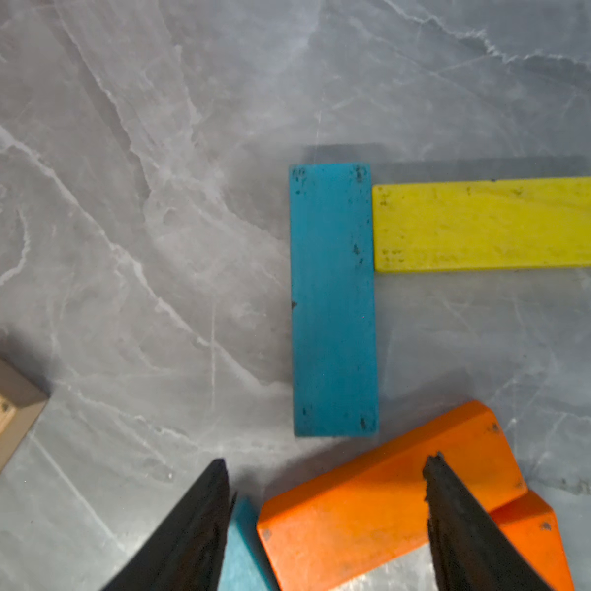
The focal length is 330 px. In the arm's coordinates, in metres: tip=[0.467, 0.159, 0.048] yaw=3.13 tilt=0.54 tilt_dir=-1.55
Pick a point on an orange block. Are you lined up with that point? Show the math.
Orange block: pixel (377, 506)
Spot straight below the gripper: (333, 435)
Offset right in the image ≈ 0.015 m
Offset up in the image ≈ -0.019 m
Image right, in the arm's axes = (cos(yaw), sin(yaw)) = (cos(3.13), sin(3.13)) = (-1.000, 0.012)
Image up, in the arm's axes = (-sin(yaw), cos(yaw)) = (-0.012, -1.000)
Move = offset right × image right + offset up × image up = 0.015 × (-1.000, 0.012) + (-0.019) × (-0.012, -1.000) = (-0.015, 0.019) m
New position = tip + move = (0.467, 0.159) + (-0.015, 0.019) = (0.452, 0.178) m
Distance to move = √((-0.015)² + 0.019²) = 0.024 m
Lined up (within 0.02 m)? 0.024 ≥ 0.02, so no
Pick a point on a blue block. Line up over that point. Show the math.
Blue block: pixel (335, 301)
Spot straight below the gripper: (333, 435)
Offset right in the image ≈ 0.000 m
Offset up in the image ≈ 0.048 m
Image right, in the arm's axes = (cos(yaw), sin(yaw)) = (cos(3.13), sin(3.13)) = (-1.000, 0.012)
Image up, in the arm's axes = (-sin(yaw), cos(yaw)) = (-0.012, -1.000)
Move = offset right × image right + offset up × image up = 0.000 × (-1.000, 0.012) + 0.048 × (-0.012, -1.000) = (-0.001, -0.048) m
New position = tip + move = (0.467, 0.159) + (-0.001, -0.048) = (0.466, 0.111) m
Distance to move = √((-0.001)² + (-0.048)²) = 0.048 m
Lined up before moving (within 0.02 m)? 0.048 ≥ 0.02, so no
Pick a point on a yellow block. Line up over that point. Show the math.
Yellow block: pixel (500, 222)
Spot straight below the gripper: (333, 435)
Offset right in the image ≈ 0.059 m
Offset up in the image ≈ 0.074 m
Image right, in the arm's axes = (cos(yaw), sin(yaw)) = (cos(3.13), sin(3.13)) = (-1.000, 0.012)
Image up, in the arm's axes = (-sin(yaw), cos(yaw)) = (-0.012, -1.000)
Move = offset right × image right + offset up × image up = 0.059 × (-1.000, 0.012) + 0.074 × (-0.012, -1.000) = (-0.060, -0.073) m
New position = tip + move = (0.467, 0.159) + (-0.060, -0.073) = (0.407, 0.086) m
Distance to move = √((-0.060)² + (-0.073)²) = 0.094 m
Lined up before moving (within 0.02 m)? 0.094 ≥ 0.02, so no
